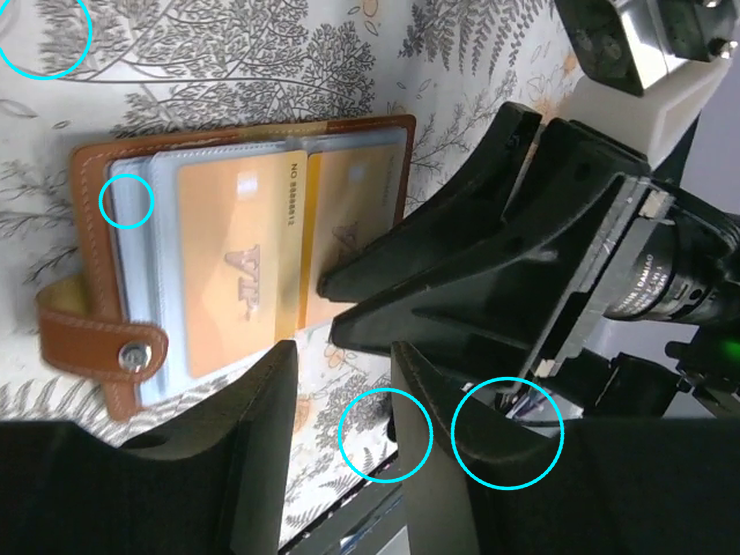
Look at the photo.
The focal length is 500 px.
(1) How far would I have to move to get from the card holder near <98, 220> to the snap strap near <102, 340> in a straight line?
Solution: about 3.6 cm
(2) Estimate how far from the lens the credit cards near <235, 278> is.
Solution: about 19.0 cm
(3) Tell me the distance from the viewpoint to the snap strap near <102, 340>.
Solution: about 14.6 cm
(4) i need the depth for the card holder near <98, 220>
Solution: about 14.7 cm
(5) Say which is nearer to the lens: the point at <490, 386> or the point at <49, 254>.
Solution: the point at <49, 254>
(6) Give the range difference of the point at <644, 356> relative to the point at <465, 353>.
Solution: about 30.8 cm
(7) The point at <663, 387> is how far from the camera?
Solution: about 48.3 cm
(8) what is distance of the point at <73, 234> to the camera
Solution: about 15.0 cm
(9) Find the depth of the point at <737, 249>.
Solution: about 21.4 cm
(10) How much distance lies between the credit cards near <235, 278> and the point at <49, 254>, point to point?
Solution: about 6.3 cm
